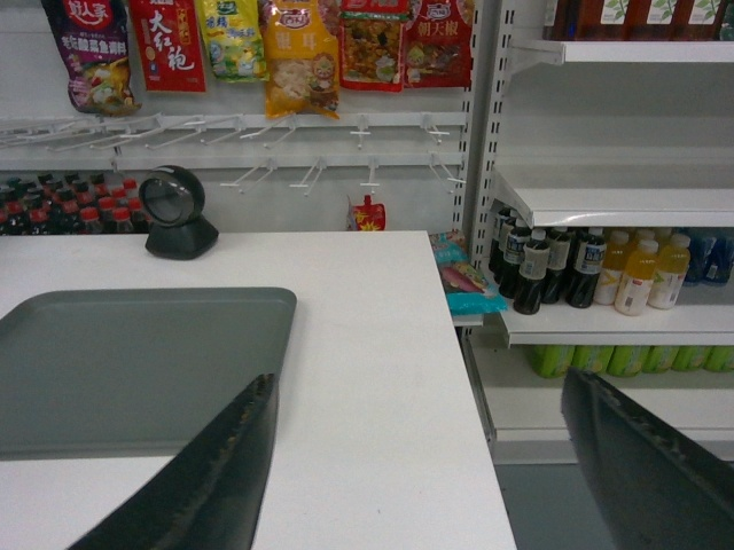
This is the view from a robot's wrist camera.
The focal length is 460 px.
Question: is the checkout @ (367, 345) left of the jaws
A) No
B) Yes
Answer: B) Yes

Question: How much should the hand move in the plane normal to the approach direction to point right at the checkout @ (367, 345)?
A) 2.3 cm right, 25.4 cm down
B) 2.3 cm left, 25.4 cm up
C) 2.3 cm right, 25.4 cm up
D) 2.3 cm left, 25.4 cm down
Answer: D) 2.3 cm left, 25.4 cm down

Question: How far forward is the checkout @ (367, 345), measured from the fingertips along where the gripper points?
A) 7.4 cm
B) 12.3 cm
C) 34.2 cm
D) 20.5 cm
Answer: C) 34.2 cm

